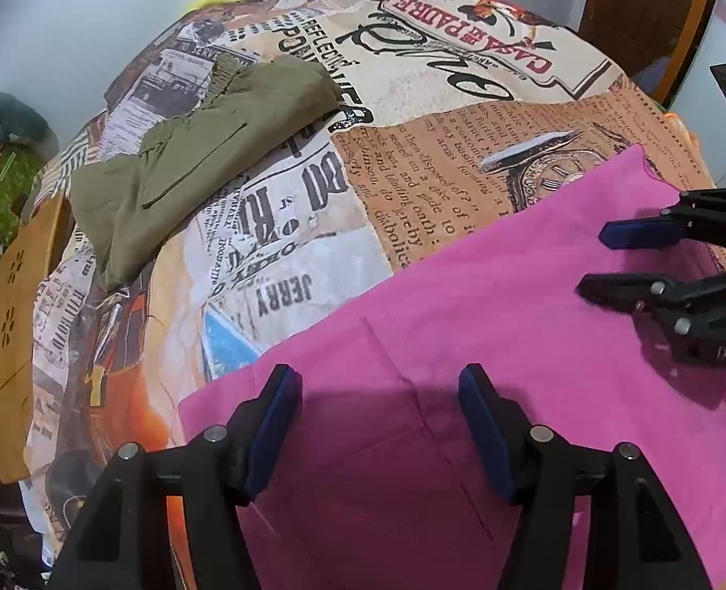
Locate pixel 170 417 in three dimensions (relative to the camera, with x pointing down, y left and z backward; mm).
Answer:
(70, 111, -150)

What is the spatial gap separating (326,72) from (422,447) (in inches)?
9.79

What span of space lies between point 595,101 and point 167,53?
2.062 ft

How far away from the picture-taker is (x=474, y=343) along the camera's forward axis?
0.420ft

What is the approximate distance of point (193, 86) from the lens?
0.351 m

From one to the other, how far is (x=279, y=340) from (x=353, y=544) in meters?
0.097

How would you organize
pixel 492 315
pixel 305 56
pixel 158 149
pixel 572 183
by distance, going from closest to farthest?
pixel 492 315 < pixel 572 183 < pixel 158 149 < pixel 305 56

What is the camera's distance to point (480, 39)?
29.8 cm

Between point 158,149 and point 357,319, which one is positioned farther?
point 158,149

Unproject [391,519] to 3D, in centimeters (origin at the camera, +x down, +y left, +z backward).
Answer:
(7.7, -0.9, -8.9)

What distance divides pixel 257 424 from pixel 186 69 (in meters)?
0.527

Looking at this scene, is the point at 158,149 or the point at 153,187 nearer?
the point at 153,187

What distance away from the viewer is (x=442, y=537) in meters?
0.083

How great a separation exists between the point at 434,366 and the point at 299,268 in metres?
0.084

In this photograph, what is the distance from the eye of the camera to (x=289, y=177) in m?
0.224

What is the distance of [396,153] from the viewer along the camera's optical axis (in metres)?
0.219

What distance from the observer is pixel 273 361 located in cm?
12.6

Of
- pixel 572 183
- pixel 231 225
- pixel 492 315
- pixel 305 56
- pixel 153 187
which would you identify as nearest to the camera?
pixel 492 315

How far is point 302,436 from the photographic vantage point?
0.108 m

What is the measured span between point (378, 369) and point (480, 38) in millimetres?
433

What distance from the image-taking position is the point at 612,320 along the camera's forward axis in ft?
0.400

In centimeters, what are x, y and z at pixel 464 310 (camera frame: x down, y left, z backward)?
(0.7, -4.4, -13.5)

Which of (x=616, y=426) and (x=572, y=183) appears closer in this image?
(x=616, y=426)
